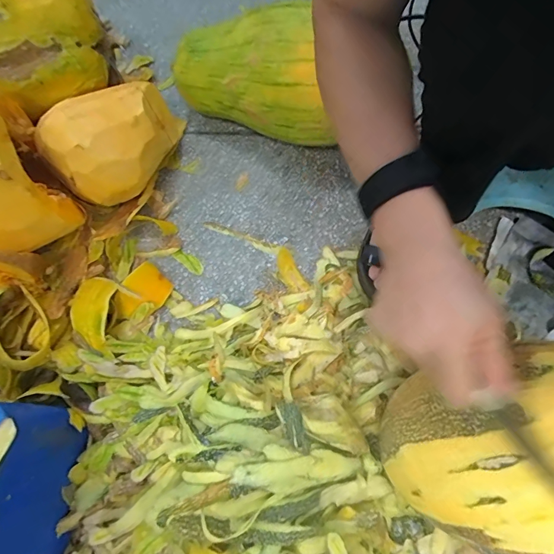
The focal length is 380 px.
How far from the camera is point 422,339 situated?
0.839ft

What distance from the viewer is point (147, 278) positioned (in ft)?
1.632

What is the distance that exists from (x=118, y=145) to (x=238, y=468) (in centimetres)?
39.2

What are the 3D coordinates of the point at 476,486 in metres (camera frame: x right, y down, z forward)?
(0.143, 0.150, 0.275)

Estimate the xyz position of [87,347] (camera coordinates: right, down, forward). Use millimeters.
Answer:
(-225, 84, 456)

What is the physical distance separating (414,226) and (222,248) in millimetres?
323

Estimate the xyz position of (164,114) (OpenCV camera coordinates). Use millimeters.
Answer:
(-161, -232, 548)

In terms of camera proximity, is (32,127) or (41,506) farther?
(32,127)

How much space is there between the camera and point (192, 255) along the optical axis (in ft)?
1.760

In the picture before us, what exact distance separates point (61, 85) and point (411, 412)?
53.6 centimetres

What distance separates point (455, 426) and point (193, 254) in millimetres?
381

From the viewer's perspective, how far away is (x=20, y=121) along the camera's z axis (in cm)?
45.1

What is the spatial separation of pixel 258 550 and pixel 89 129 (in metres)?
0.475

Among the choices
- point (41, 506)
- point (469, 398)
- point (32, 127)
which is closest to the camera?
point (469, 398)

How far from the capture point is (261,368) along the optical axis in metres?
0.442

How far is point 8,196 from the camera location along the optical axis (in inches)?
15.51

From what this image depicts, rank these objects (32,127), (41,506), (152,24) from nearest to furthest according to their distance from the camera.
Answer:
1. (41,506)
2. (32,127)
3. (152,24)

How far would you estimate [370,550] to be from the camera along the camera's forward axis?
37.0 cm

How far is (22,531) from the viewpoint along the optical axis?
0.342m

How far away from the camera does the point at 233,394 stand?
381 millimetres

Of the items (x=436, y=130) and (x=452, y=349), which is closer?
(x=452, y=349)

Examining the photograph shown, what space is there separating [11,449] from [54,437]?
0.069 m

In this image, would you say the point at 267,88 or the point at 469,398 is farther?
the point at 267,88
